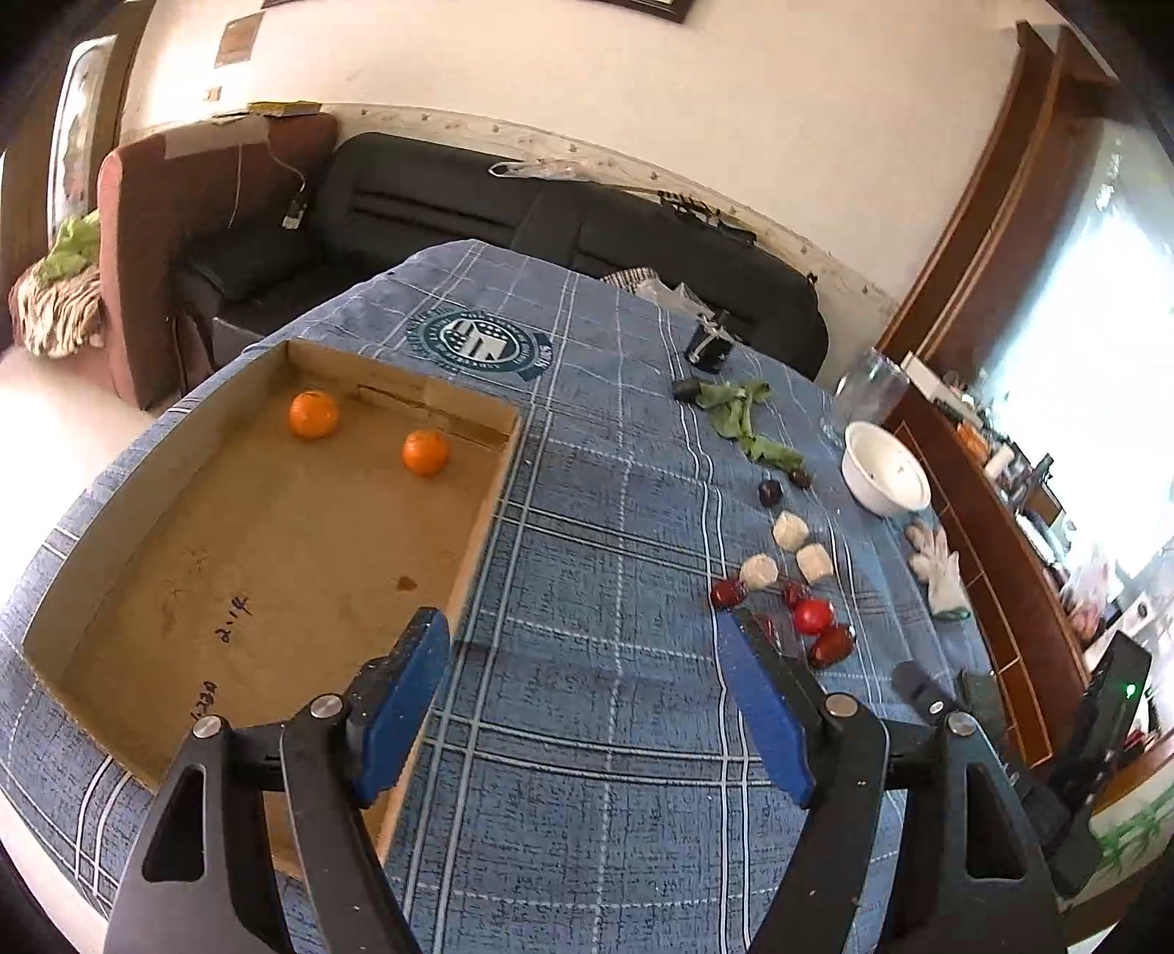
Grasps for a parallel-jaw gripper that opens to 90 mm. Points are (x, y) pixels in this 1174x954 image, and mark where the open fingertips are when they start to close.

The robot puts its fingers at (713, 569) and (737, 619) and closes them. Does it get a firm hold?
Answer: Yes

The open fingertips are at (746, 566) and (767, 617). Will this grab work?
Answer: No

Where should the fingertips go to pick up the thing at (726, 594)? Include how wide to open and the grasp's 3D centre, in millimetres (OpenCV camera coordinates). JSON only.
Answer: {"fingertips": [[718, 571], [737, 616]], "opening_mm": 38, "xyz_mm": [101, 71, 303]}

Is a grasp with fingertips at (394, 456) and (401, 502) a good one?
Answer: No

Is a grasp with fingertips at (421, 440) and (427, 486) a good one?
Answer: Yes

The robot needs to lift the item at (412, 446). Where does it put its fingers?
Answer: [[392, 458], [454, 472]]

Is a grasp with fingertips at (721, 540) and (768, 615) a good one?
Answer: No

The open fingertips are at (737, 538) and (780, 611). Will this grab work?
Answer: Yes

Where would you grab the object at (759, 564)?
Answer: [[738, 551], [779, 595]]

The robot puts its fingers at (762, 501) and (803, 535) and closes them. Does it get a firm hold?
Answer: No

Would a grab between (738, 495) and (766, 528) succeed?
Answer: No

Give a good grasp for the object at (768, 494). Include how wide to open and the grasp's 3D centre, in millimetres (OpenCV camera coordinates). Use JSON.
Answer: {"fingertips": [[748, 479], [787, 513]], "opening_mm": 50, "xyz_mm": [175, 3, 406]}

